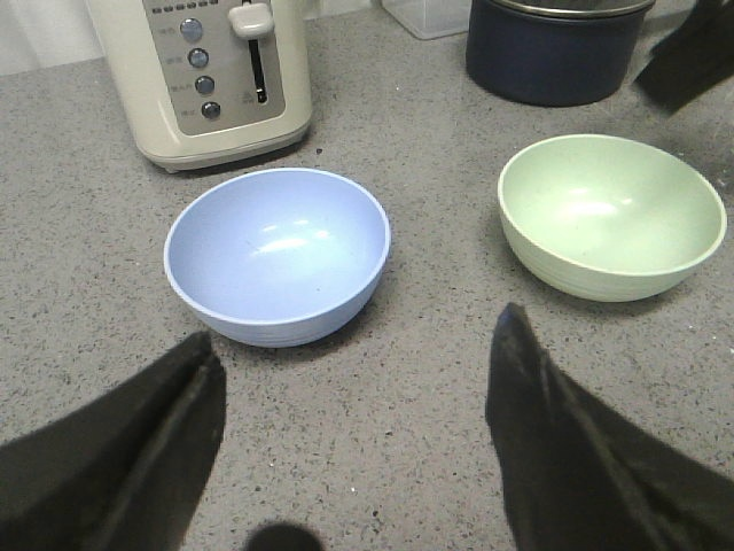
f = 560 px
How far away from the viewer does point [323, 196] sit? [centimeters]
38.9

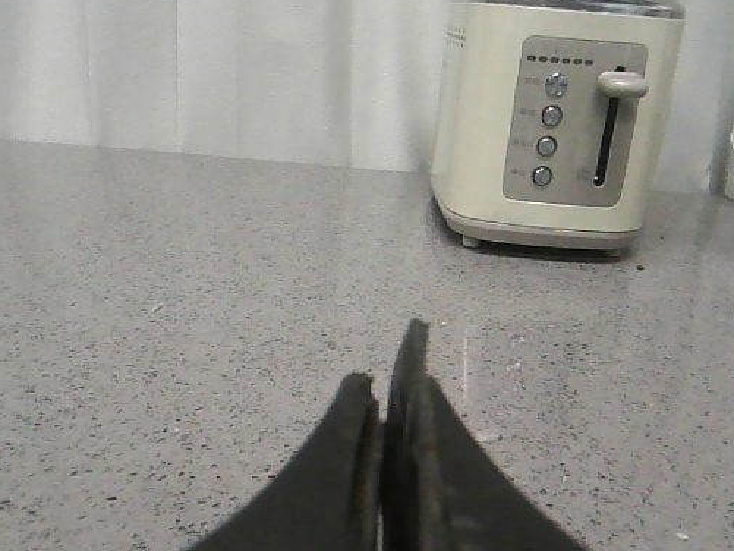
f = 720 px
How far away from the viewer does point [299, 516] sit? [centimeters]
7.2

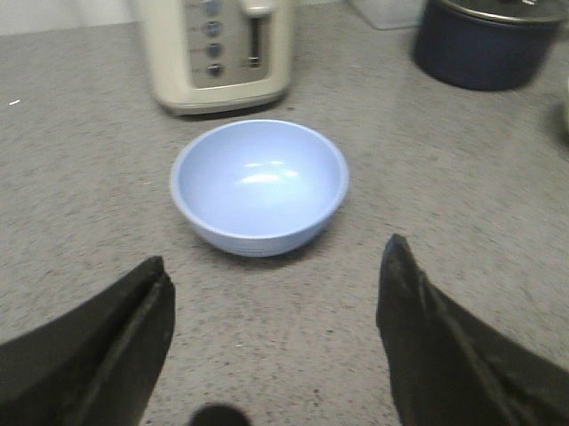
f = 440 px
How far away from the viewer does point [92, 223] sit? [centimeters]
37.5

